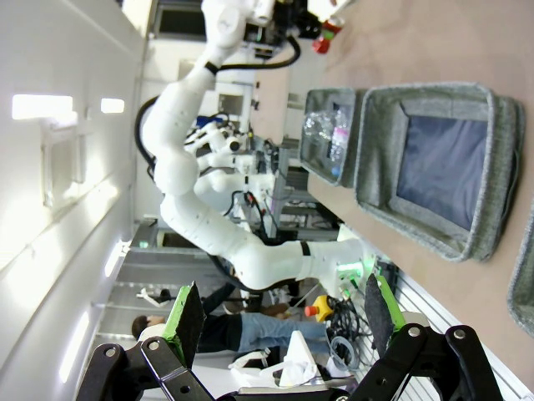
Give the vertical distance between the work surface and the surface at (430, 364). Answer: It's 29.5 cm up.
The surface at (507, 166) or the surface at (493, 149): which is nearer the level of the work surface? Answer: It's the surface at (507, 166).
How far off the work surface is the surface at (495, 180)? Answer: It's 5.1 cm up.
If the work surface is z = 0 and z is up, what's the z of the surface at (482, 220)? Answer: It's 5.7 cm up.
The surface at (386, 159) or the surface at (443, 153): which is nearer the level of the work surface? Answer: It's the surface at (443, 153).
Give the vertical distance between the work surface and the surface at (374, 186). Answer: It's 4.9 cm up.
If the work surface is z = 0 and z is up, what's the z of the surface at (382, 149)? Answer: Its height is 3.6 cm.
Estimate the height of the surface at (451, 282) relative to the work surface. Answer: It's 0.0 cm up.
